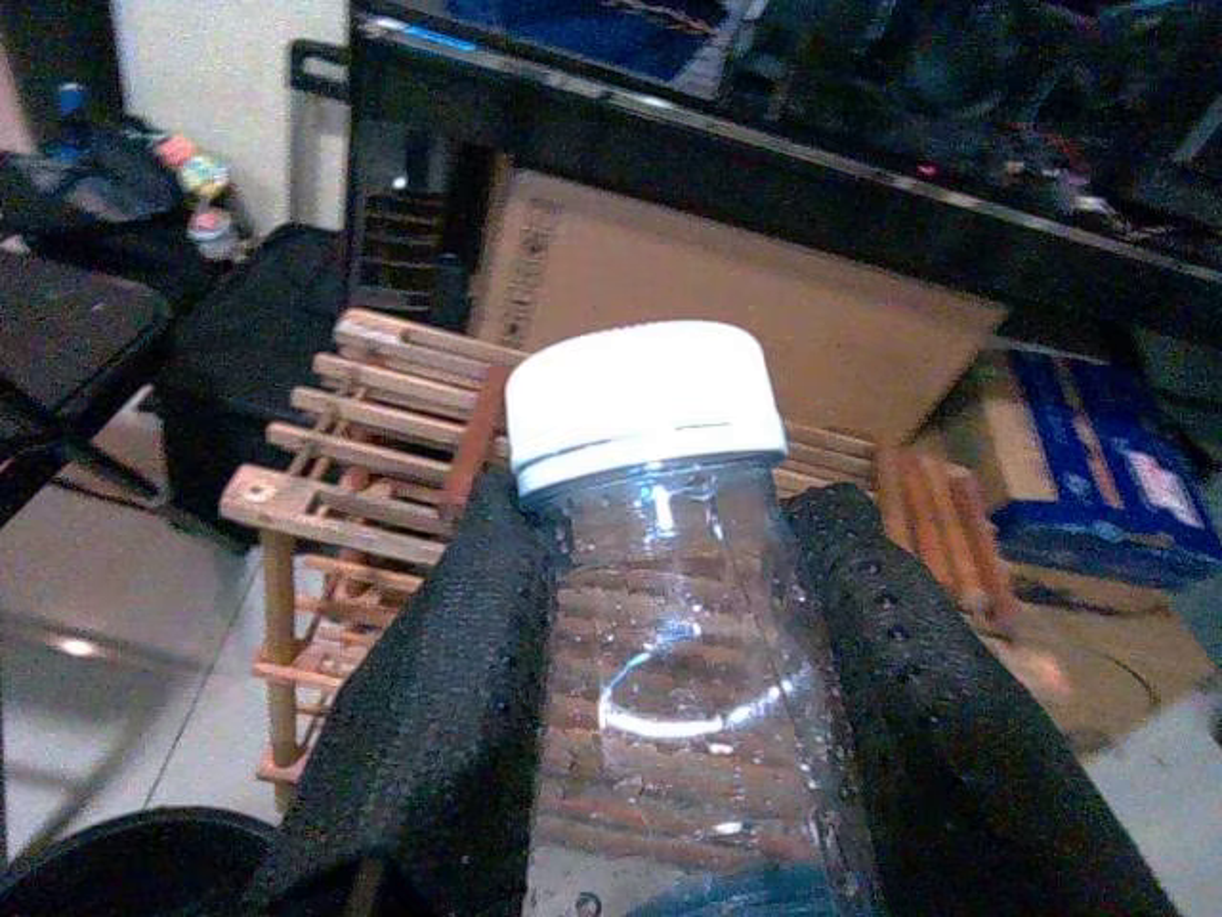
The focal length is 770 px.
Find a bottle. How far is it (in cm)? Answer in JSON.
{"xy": [694, 793], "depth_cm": 7.3}
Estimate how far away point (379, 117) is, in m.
0.58
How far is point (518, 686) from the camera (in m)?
0.07
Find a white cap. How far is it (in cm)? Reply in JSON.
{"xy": [669, 390], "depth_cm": 7.8}
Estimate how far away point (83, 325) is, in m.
0.69
